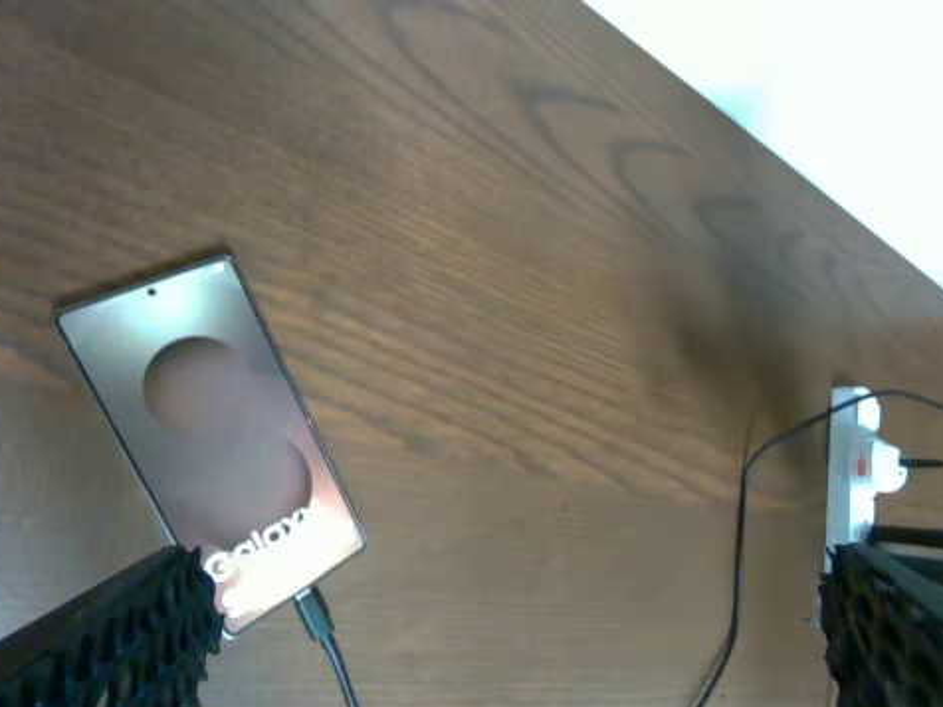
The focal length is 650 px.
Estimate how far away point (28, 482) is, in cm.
25.8
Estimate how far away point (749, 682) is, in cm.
55.3
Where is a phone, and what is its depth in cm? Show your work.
Location: (167, 339)
Endpoints: (141, 283), (302, 588)
Apparent size = √((302 - 141)² + (588 - 283)²) = 345 px
Physical size ≈ 16.0 cm
Distance = focal length · physical size / apparent size = 650 · 16.0 / 345 = 30.1 cm
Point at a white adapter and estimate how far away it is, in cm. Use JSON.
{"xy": [868, 474], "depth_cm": 61.6}
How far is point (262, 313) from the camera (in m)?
0.32
